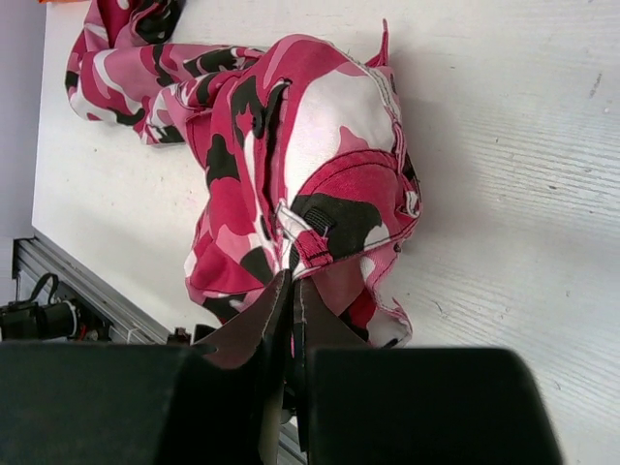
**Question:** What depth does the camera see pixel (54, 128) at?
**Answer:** The estimated depth of pixel (54, 128) from the camera is 730 mm.

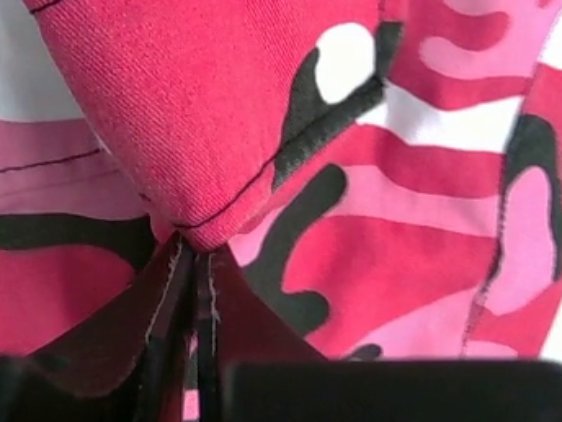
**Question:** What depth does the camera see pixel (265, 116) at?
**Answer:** The estimated depth of pixel (265, 116) from the camera is 149 mm.

